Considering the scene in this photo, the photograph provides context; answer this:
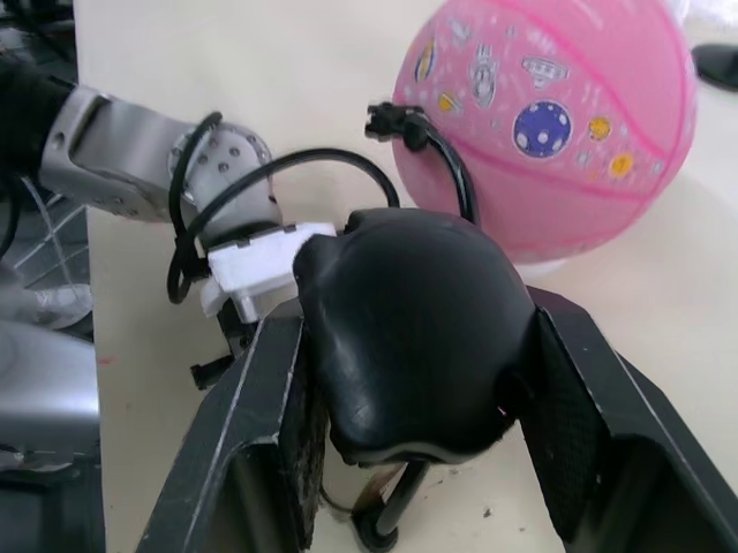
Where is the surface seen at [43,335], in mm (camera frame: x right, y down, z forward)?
(-278, 53, 375)

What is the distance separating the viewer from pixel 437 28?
240 millimetres

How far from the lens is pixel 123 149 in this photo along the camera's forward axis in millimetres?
240

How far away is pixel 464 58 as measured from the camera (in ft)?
0.744

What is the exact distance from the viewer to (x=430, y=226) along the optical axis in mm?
81

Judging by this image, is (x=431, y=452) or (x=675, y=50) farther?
(x=675, y=50)

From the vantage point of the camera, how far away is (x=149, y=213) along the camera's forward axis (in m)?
0.260

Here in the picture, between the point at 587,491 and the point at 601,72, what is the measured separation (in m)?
0.211

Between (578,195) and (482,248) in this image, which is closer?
(482,248)

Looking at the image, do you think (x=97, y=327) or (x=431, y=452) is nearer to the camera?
(x=431, y=452)

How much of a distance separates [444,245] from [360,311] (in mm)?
19

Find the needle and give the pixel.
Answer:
(392, 121)

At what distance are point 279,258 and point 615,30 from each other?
0.642 ft

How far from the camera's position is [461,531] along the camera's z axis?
0.214 m

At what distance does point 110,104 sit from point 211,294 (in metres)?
0.125

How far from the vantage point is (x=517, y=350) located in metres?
0.072

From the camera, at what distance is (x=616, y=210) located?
9.48 inches

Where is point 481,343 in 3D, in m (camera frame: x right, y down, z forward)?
(0.017, 0.011, 0.070)
